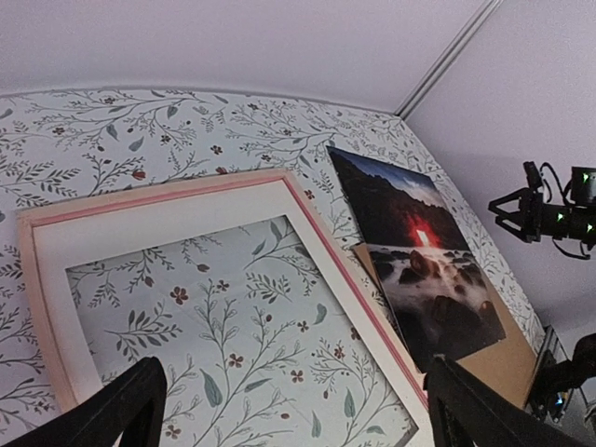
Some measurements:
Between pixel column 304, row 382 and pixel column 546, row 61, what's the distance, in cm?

83.8

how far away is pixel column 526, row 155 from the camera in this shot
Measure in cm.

62.6

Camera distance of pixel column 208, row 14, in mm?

387

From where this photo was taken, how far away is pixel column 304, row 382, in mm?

280

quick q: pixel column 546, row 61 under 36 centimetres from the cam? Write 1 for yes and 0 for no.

0

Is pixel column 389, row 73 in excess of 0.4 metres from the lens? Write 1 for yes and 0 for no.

1

